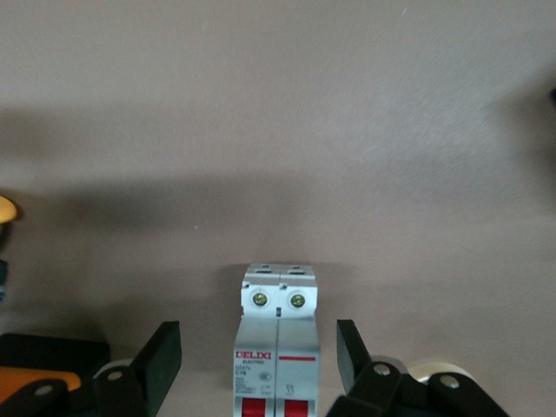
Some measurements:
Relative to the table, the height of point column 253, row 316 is 1.7 inches.
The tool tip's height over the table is 1.5 inches.
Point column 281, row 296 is 1.6 inches above the table.
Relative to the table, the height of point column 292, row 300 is 1.6 inches.
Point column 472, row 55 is 0.0 inches above the table.
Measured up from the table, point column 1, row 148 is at 0.0 inches.
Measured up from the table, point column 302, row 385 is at 2.5 inches.
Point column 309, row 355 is 2.5 inches above the table.
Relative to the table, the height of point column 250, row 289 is 1.6 inches.
